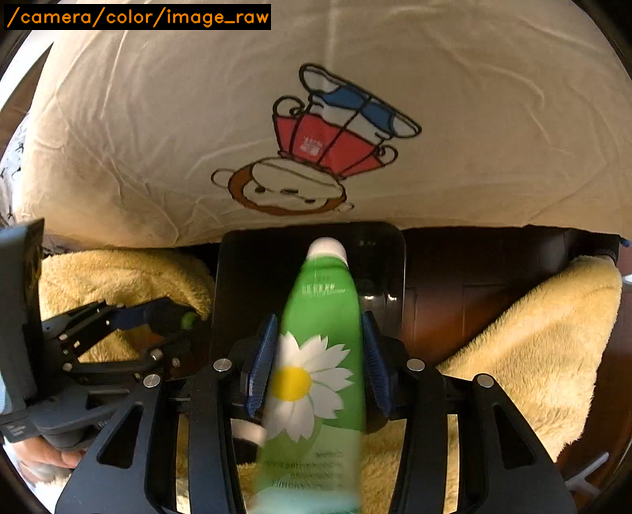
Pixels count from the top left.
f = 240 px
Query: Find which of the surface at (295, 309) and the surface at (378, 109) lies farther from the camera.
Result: the surface at (295, 309)
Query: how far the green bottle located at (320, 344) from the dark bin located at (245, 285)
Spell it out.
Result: six inches
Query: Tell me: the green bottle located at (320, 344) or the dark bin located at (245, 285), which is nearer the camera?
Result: the green bottle
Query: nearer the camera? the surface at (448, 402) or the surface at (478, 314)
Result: the surface at (448, 402)
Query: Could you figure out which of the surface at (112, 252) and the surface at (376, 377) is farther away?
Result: the surface at (112, 252)
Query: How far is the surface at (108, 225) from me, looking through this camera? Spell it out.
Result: seven inches
